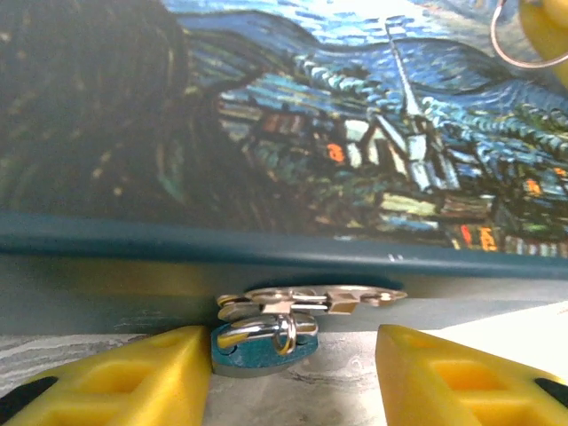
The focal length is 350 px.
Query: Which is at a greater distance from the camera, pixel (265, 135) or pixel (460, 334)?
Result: pixel (460, 334)
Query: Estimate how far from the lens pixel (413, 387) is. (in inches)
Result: 2.6
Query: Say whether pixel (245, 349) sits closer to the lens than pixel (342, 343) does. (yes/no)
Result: Yes
